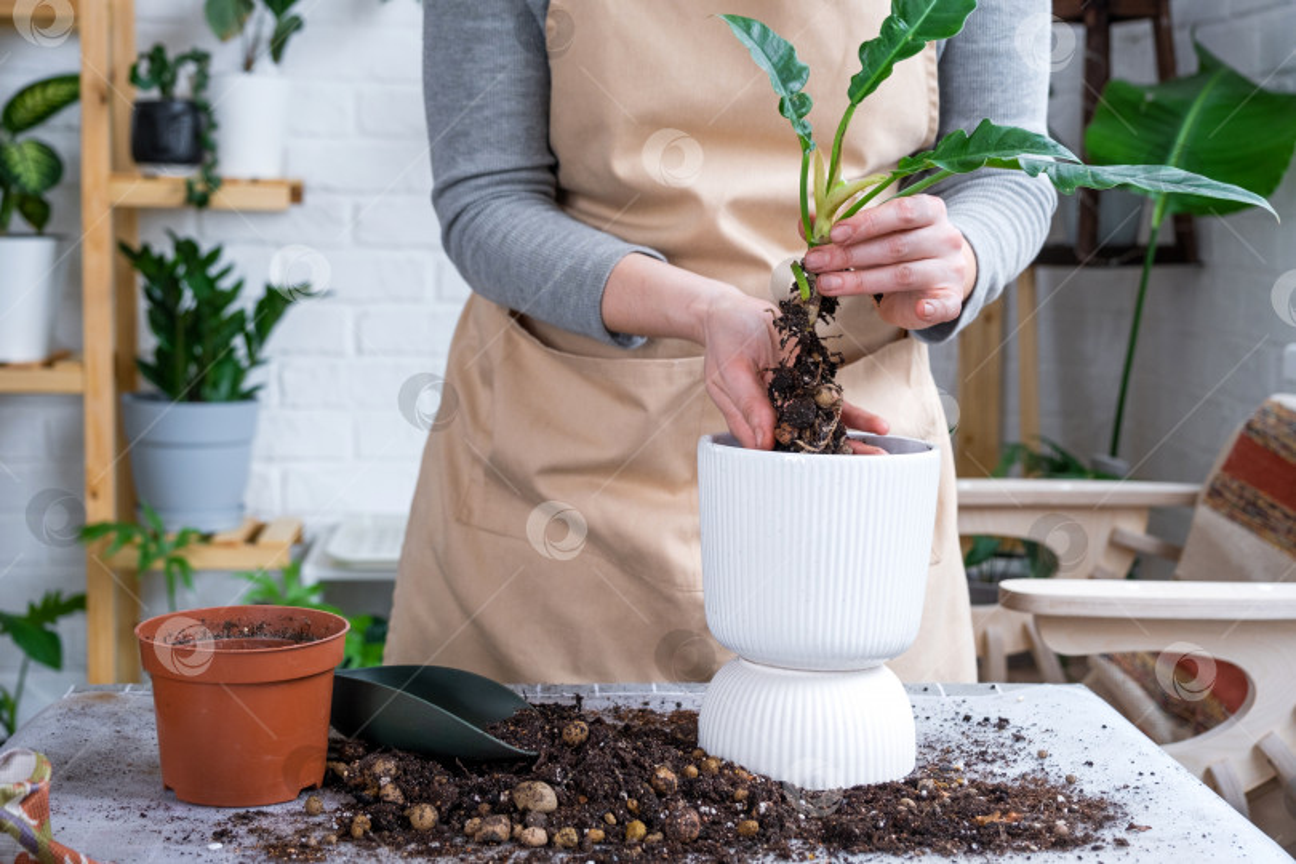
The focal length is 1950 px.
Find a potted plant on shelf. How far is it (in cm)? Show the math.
Location: (196, 384)
Endpoints: (189, 525), (202, 250)
Apparent size = √((202 - 189)² + (525 - 250)²) = 275 px
True size ≈ 36.6 cm
Distance from the camera = focal length × true size / apparent size = 1950 × 36.6 / 275 = 259.5 cm
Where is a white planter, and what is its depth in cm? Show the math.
Location: (813, 605)
Endpoints: (807, 788), (820, 458)
Apparent size = √((820 - 807)² + (788 - 458)²) = 330 px
True size ≈ 21.6 cm
Distance from the camera = focal length × true size / apparent size = 1950 × 21.6 / 330 = 127.6 cm
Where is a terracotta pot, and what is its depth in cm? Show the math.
Location: (242, 700)
Endpoints: (224, 805), (256, 607)
Apparent size = √((256 - 224)² + (805 - 607)²) = 201 px
True size ≈ 12.7 cm
Distance from the camera = focal length × true size / apparent size = 1950 × 12.7 / 201 = 123.2 cm
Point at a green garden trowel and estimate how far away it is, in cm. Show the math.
Location: (424, 711)
Endpoints: (333, 696), (535, 754)
Apparent size = √((535 - 333)² + (754 - 696)²) = 210 px
True size ≈ 14.1 cm
Distance from the camera = focal length × true size / apparent size = 1950 × 14.1 / 210 = 130.9 cm
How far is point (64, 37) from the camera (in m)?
2.684
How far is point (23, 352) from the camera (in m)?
2.572
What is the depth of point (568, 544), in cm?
158.8
